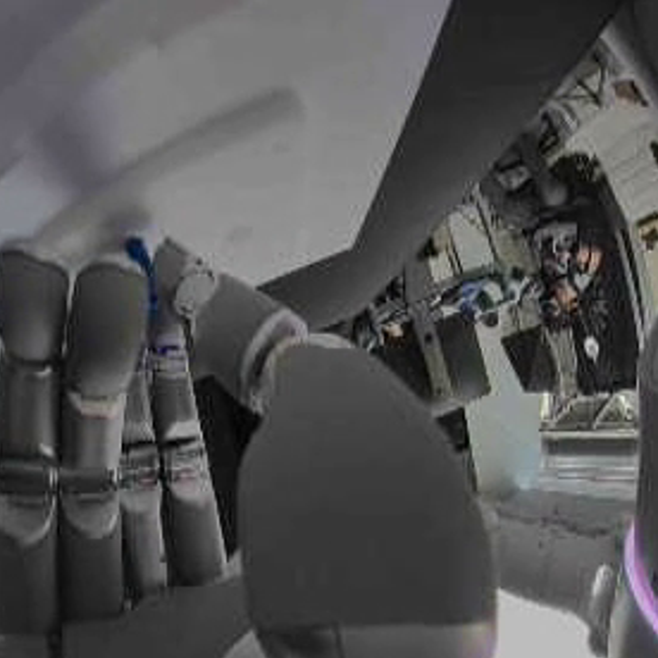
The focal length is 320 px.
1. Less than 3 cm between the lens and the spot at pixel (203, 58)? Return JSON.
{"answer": false}
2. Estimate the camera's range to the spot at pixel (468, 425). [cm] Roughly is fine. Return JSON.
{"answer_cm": 331}
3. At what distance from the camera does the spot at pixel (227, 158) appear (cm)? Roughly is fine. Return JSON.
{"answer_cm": 10}
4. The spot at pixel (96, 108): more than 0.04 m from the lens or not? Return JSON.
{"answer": true}
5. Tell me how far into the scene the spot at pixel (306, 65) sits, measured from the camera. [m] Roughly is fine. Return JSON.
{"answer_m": 0.09}
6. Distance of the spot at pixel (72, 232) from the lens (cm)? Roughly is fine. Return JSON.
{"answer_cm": 8}
